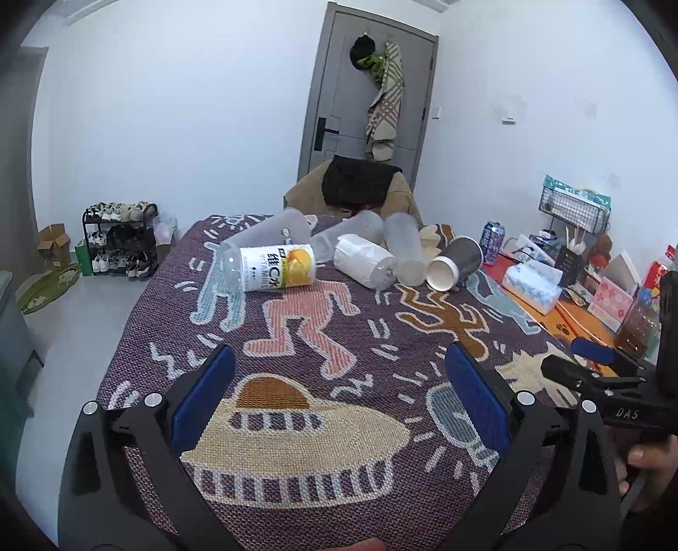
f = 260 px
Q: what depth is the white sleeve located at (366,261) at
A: 410 mm
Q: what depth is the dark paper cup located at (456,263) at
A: 440 mm
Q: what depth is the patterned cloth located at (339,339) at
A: 313 mm
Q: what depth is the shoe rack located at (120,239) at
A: 1366 mm
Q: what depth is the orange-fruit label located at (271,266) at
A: 349 mm
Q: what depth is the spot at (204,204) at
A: 1639 mm
